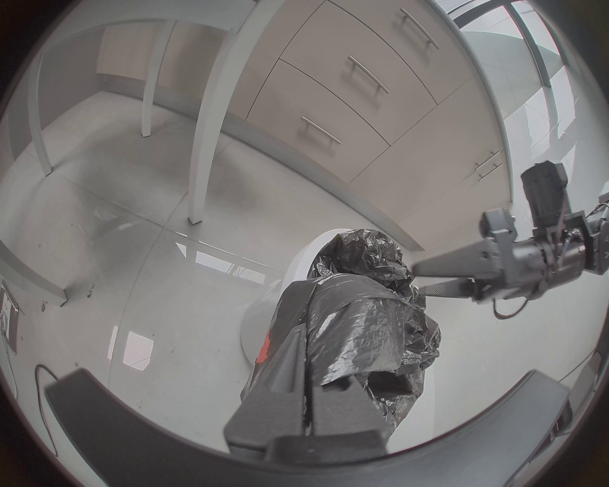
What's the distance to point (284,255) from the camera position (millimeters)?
around 443 mm
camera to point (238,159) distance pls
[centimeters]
around 51.2 cm
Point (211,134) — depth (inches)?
around 7.2 in
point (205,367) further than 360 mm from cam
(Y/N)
N
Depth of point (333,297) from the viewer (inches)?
around 3.5 in
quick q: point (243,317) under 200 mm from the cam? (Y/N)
N
